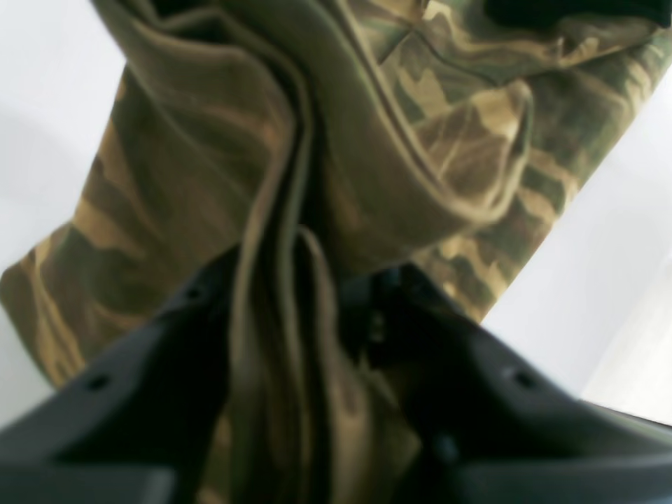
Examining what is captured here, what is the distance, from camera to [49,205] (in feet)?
0.57

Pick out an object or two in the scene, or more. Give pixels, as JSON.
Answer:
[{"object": "T-shirt", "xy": [455, 139]}]

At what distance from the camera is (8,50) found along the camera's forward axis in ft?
0.57

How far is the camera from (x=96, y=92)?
0.584ft

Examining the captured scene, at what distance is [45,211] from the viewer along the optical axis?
0.569 feet

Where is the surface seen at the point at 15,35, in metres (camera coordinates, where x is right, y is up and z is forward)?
(-0.154, 0.104, 0.173)

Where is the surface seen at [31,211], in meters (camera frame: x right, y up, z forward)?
(-0.145, 0.019, 0.173)

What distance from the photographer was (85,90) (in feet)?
0.58

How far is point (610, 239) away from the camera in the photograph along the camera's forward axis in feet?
0.88

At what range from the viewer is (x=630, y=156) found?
10.85 inches

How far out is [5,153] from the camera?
17.2cm
